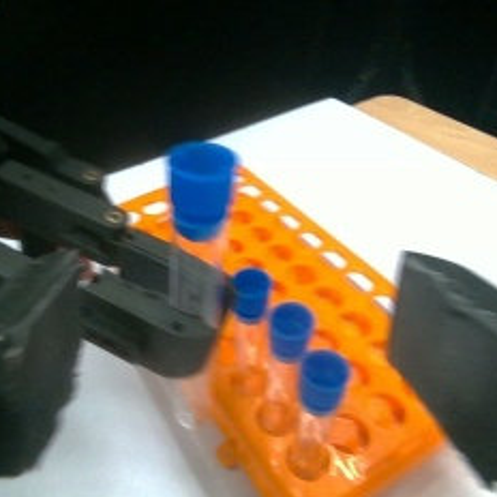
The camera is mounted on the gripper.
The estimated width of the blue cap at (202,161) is 1.4 cm.
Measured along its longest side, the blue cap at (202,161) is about 2.3 cm.
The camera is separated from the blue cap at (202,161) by 10.9 cm.
